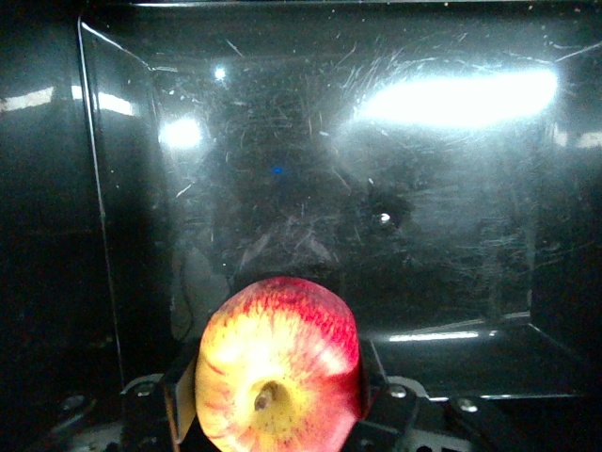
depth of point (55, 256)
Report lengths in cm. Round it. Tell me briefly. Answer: Around 16 centimetres.
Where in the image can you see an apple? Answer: (278, 368)
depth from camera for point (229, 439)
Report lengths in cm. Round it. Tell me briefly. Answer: Approximately 13 centimetres.
